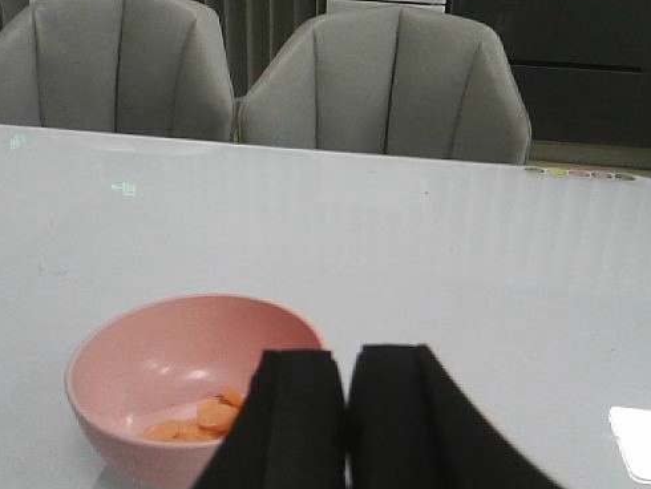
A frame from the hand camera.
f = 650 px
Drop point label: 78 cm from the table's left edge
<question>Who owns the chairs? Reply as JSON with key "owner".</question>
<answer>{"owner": "can't tell from the photo"}</answer>
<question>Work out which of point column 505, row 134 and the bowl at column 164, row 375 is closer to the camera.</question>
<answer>bowl at column 164, row 375</answer>
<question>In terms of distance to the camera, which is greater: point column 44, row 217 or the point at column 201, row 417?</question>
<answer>point column 44, row 217</answer>
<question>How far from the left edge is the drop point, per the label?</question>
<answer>78 cm</answer>
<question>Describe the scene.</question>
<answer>A pink bowl with some orange pieces in it sits on a glossy white table, with dark gripper fingers in front. Two grey padded chairs stand at the far side of the table. Part of a white object shows at the right edge.</answer>
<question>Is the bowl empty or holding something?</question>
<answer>Holding something</answer>
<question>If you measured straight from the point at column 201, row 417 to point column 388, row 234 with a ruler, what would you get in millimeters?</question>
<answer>323</answer>
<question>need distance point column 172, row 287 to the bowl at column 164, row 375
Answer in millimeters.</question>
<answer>150</answer>
